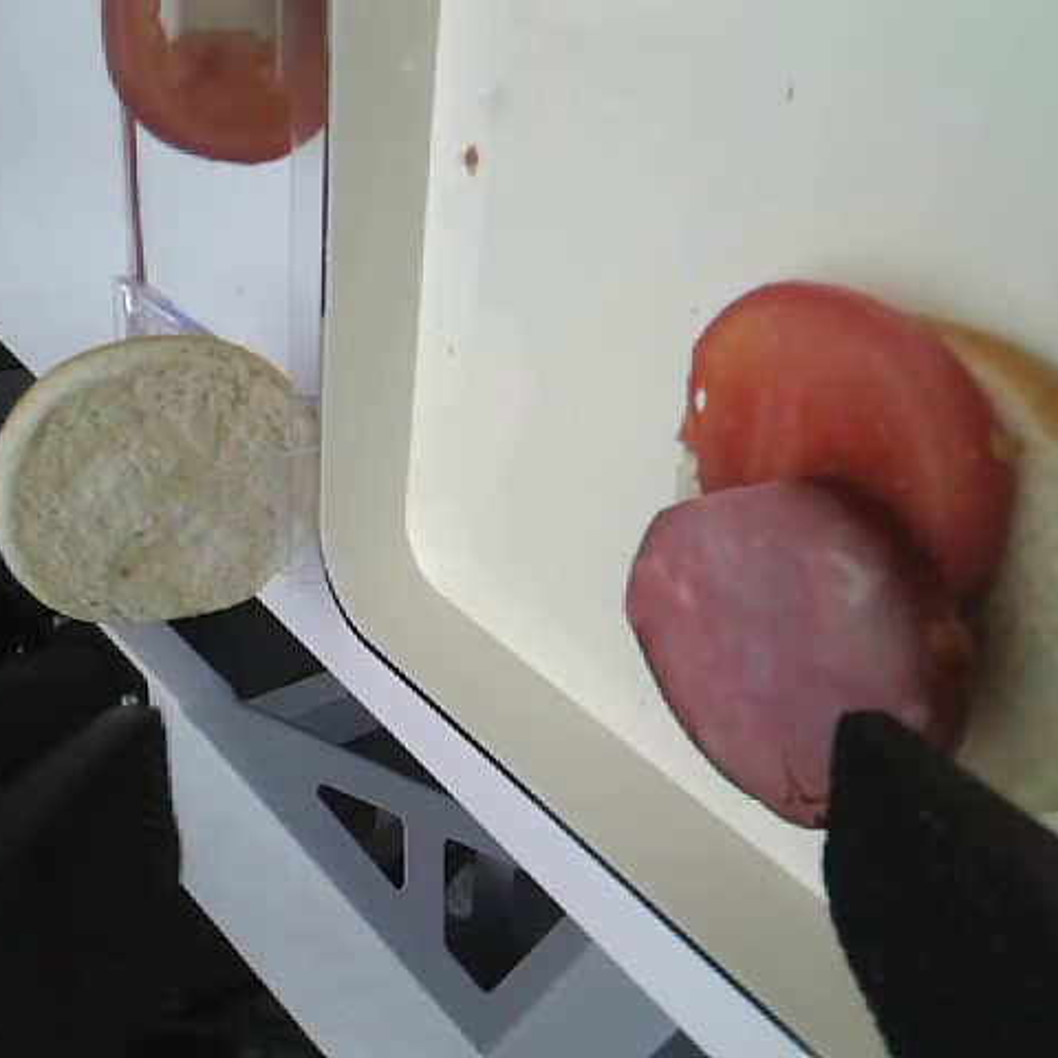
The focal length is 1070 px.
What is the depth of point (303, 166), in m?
0.261
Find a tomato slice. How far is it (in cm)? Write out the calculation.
Location: (816, 384)
Edges: (694, 355), (1013, 488)
Size in pixels = sqrt((1013 - 694)^2 + (488 - 355)^2) = 346 px
Actual size: about 5.6 cm
Depth = focal length * actual size / size in pixels = 1070 * 5.6 / 346 = 17.3 cm
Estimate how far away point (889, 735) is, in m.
0.109
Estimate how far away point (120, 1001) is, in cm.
10.5
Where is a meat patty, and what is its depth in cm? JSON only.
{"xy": [787, 616], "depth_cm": 16.5}
